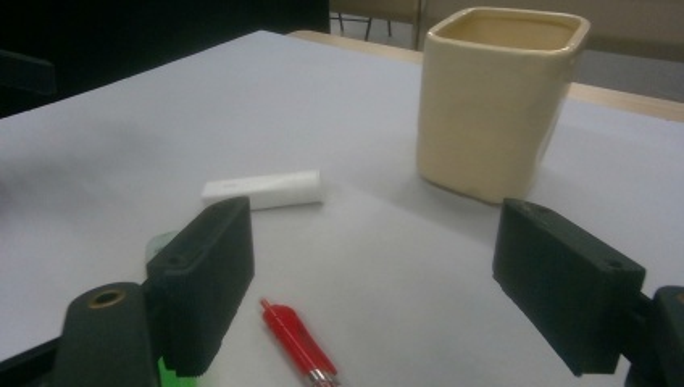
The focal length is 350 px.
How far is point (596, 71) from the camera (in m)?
1.928
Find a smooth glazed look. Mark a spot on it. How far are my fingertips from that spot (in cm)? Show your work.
Where the fingertips would meet: pixel (369, 214), depth ≈ 11.2 cm
Smooth glazed look: pixel (502, 52), depth ≈ 18.9 cm
Ahead = object depth - fingertip depth = 18.9 - 11.2 = 7.7 cm
Right of the fingertips ≈ 7.9 cm
Down from the fingertips ≈ -8.3 cm
Distance = √(ahead² + right² + down²) = √(7.7² + 7.9² + (-8.3)²) = 13.8 cm
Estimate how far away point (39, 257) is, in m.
0.245
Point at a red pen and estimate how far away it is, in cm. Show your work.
Pixel: (316, 370)
Edge pixels: (287, 351), (309, 335)
Size in pixels = √((309 - 287)² + (351 - 335)²) = 27 px
Real size ≈ 1.3 cm
Depth = focal length · real size / size in pixels = 350 · 1.3 / 27 = 16.9 cm
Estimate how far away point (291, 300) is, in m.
0.205
